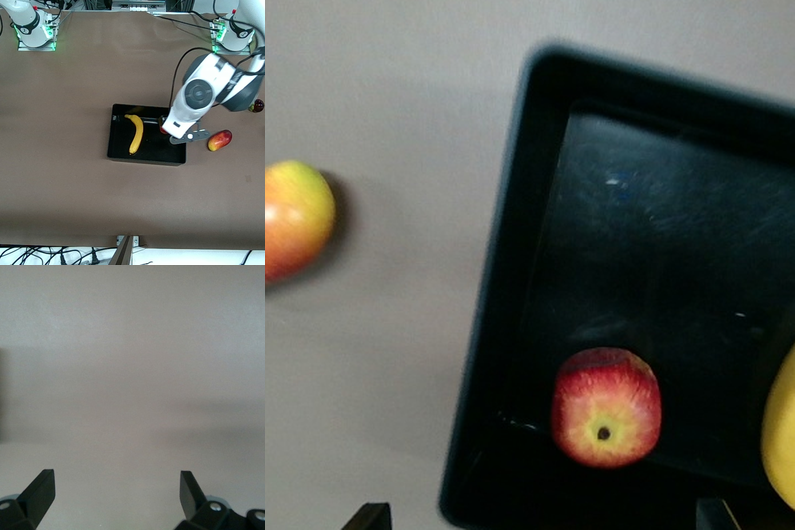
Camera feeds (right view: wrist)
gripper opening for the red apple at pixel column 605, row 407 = 0.063 meters
